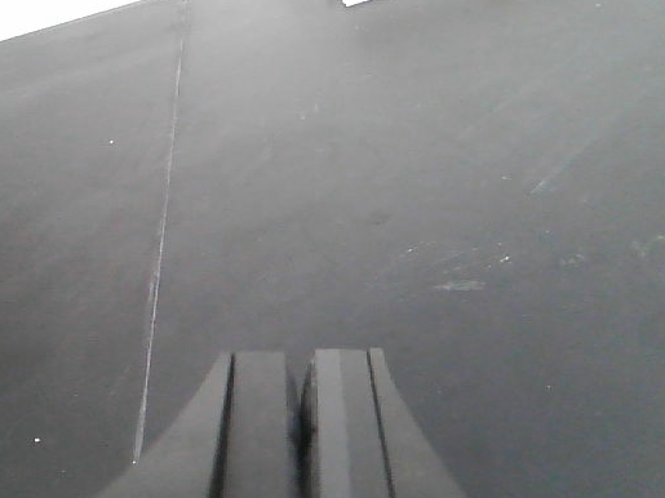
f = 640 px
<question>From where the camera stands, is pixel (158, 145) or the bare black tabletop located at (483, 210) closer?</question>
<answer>The bare black tabletop located at (483, 210)</answer>
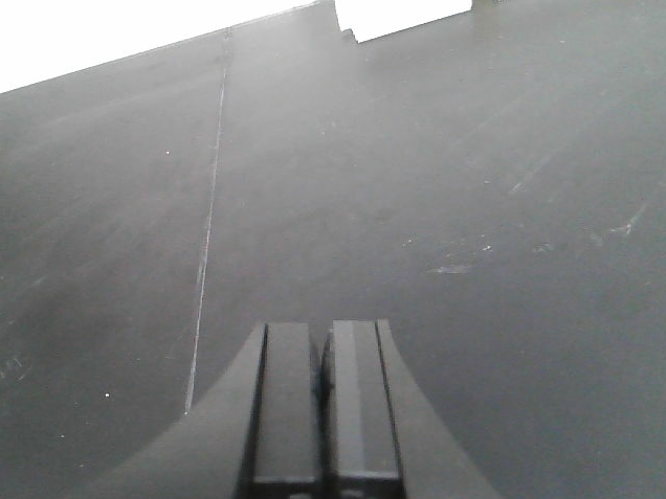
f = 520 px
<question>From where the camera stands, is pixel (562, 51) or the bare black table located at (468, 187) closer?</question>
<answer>The bare black table located at (468, 187)</answer>
